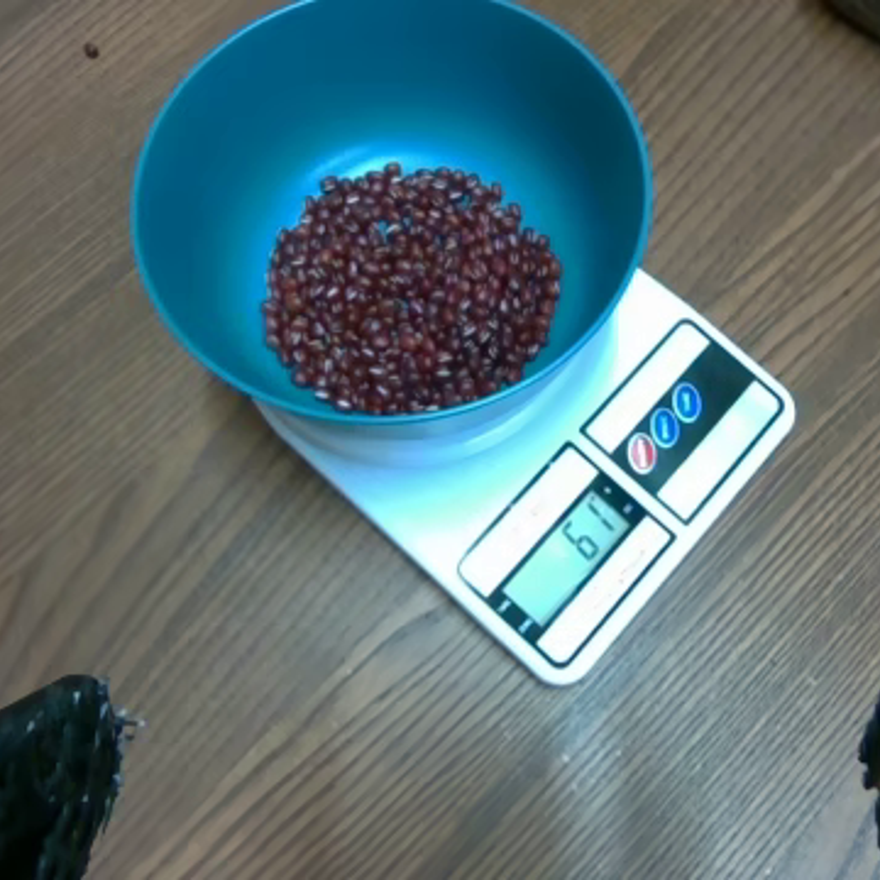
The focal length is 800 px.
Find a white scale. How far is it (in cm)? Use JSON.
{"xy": [546, 497], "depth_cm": 30.4}
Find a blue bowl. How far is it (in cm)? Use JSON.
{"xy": [358, 84], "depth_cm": 30.8}
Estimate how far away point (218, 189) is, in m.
0.29
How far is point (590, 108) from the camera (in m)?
0.28
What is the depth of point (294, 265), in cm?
30.7
